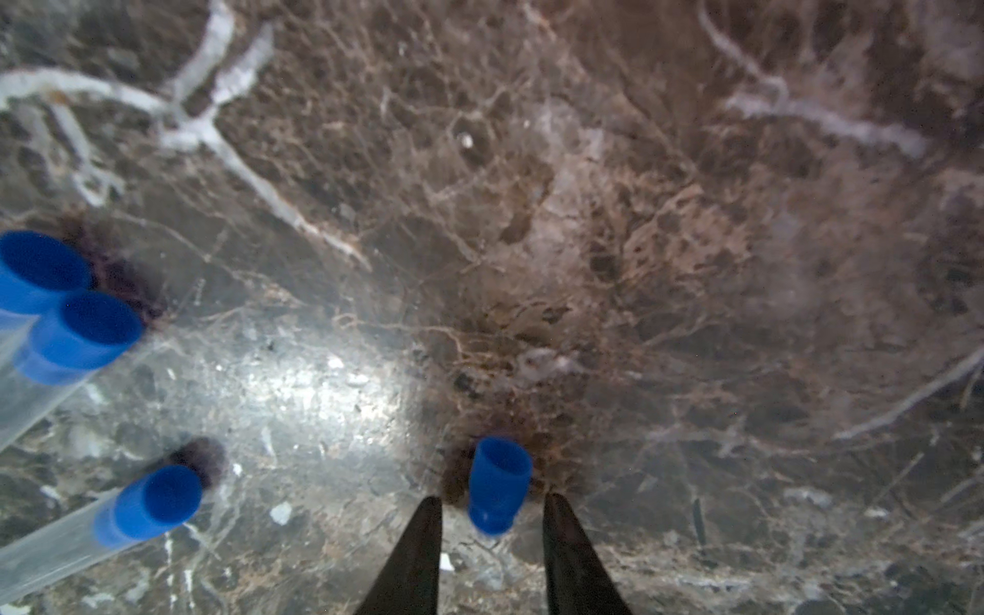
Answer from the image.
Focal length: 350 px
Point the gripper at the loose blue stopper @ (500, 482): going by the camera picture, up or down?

up

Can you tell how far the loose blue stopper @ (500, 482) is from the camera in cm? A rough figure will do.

about 8 cm

